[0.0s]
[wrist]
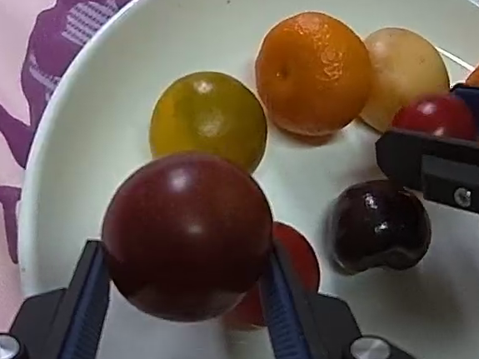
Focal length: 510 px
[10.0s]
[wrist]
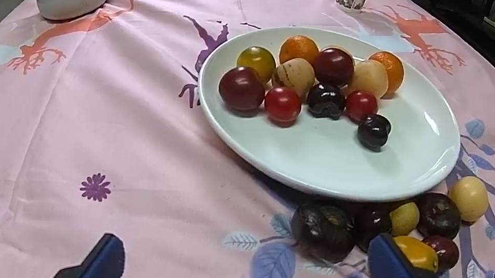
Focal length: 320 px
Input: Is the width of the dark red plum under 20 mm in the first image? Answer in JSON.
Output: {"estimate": false}
